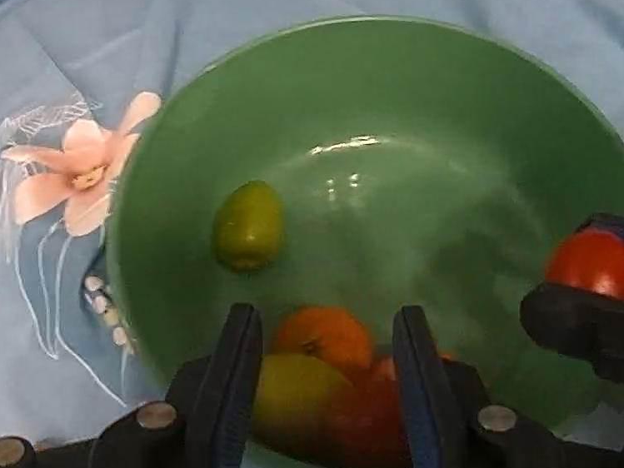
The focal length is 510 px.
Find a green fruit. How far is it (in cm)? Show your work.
Location: (247, 226)
Edge pixels: (247, 182), (247, 272)
Size in the image = 272 − 182 = 90 px
Real size ≈ 4.2 cm
Depth = focal length × real size / size in the image = 510 × 4.2 / 90 = 23.8 cm
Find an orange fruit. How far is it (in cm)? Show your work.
Location: (322, 339)
Edge pixels: (281, 320), (375, 354)
Size in the image = √((375 − 281)² + (354 − 320)²) = 100 px
Real size ≈ 3.9 cm
Depth = focal length × real size / size in the image = 510 × 3.9 / 100 = 19.9 cm
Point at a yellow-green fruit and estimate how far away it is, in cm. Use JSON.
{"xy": [297, 388], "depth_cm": 15.0}
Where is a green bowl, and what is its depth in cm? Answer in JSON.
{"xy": [415, 113], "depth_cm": 26.5}
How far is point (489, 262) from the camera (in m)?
0.239
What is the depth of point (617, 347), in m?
0.093
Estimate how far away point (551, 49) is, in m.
0.366
